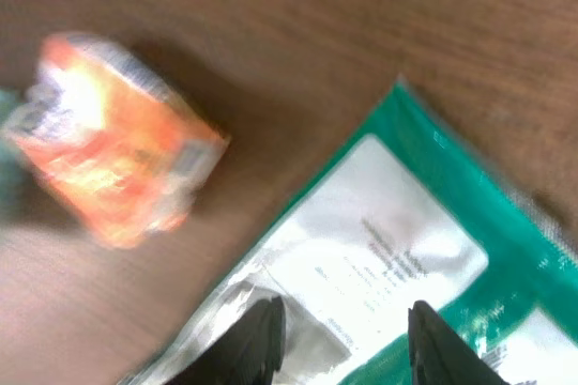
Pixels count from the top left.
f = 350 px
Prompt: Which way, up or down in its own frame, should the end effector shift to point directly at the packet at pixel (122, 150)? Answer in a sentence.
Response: In gripper coordinates, the vertical direction toward the packet at pixel (122, 150) is up.

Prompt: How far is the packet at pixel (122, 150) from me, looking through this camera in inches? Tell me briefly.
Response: Roughly 4.8 inches.

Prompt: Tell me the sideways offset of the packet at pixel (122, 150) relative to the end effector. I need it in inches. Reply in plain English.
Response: Roughly 3.0 inches to the left for the packet at pixel (122, 150).

